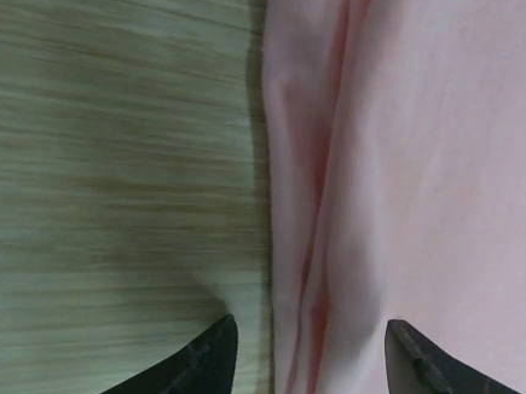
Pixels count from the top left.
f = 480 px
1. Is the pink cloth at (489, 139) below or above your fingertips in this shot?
above
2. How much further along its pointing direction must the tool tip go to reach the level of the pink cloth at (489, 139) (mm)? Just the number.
35
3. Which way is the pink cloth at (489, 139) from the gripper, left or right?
right
